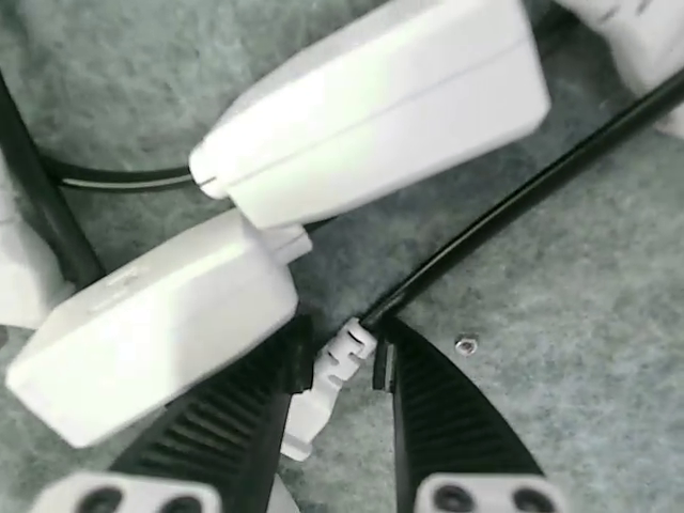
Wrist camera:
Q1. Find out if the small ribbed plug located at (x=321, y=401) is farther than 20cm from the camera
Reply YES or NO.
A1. NO

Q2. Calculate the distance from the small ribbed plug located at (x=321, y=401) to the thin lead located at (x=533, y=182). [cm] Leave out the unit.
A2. 7.8

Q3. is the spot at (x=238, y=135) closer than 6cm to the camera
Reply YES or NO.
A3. NO

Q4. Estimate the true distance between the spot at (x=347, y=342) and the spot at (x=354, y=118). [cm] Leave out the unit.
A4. 6.7

